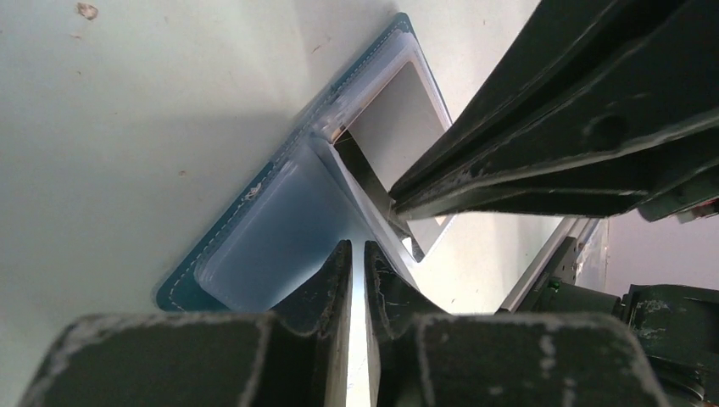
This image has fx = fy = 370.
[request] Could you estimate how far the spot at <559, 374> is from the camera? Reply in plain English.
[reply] Its depth is about 3.1 centimeters.
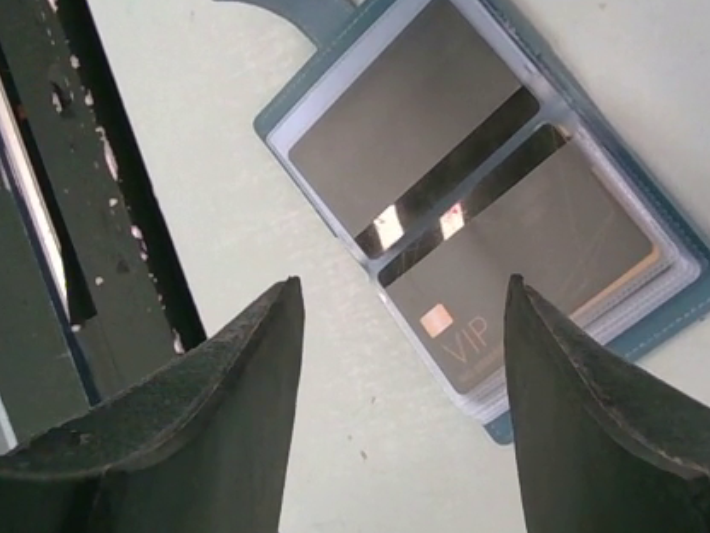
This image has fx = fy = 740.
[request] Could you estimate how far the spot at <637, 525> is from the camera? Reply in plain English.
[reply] Its depth is about 6.3 centimeters.
